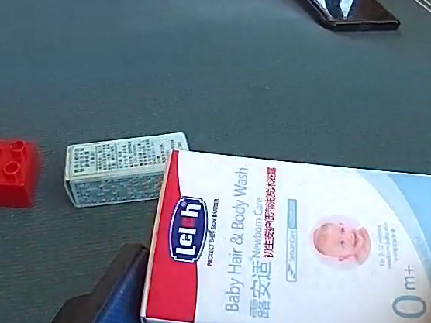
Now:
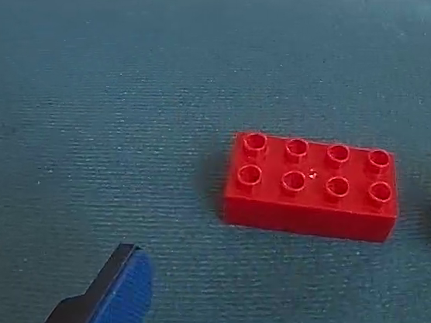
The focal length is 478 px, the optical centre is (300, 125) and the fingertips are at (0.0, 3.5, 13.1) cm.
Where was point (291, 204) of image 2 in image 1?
out of view
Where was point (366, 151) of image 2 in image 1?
[14, 143]
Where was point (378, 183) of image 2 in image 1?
[11, 163]
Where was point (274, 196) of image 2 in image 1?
out of view
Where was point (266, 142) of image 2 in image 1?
out of view
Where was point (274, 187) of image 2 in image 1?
out of view
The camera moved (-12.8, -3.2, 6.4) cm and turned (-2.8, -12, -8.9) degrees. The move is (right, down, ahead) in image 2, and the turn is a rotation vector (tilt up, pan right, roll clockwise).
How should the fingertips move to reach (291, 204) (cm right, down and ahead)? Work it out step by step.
Match in image 1: out of view, so can't triangulate
Depth ~ 16.7 cm
Right of the camera = (x - centre x) * depth / focal length = (291 - 300) * 16.7 / 478 = -0.3 cm
Down from the camera = (y - centre y) * depth / focal length = (204 - 125) * 16.7 / 478 = 2.8 cm
From the fingertips = (right, down, depth) - fingertips = (-0.3, 2.8, 16.7) - (0.0, 3.5, 13.1) = (-0.3, -0.7, 3.6) cm
Between the fingers? no
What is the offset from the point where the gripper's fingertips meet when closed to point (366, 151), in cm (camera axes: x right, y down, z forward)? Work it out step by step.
Match in image 1: (14, 143)
Lens distortion: too large to triangulate
Depth ~ 18.7 cm
Right of the camera = (x - centre x) * depth / focal length = (366 - 300) * 18.7 / 478 = 2.6 cm
Down from the camera = (y - centre y) * depth / focal length = (151 - 125) * 18.7 / 478 = 1.0 cm
From the fingertips = (right, down, depth) - fingertips = (2.6, 1.0, 18.7) - (0.0, 3.5, 13.1) = (2.6, -2.5, 5.6) cm
Between the fingers? no
